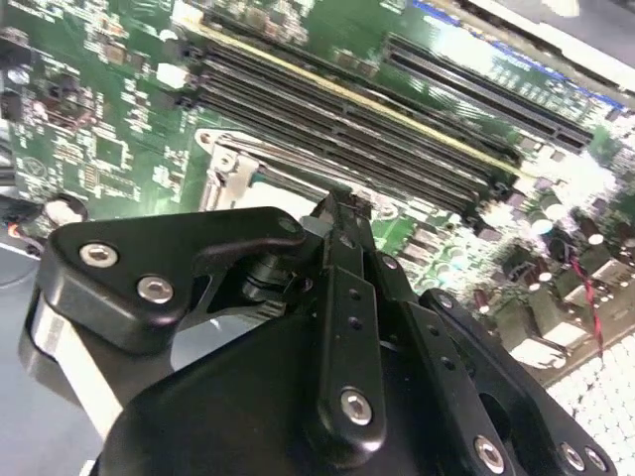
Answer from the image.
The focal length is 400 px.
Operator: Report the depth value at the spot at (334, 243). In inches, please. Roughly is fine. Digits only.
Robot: 5
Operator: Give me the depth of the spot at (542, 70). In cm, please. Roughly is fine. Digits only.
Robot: 15
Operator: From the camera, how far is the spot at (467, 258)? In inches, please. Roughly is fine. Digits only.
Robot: 8
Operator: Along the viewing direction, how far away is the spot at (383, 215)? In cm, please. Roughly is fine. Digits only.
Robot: 20
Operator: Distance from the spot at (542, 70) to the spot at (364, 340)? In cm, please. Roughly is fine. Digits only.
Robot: 13
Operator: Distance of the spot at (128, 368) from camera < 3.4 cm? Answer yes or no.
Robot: No.
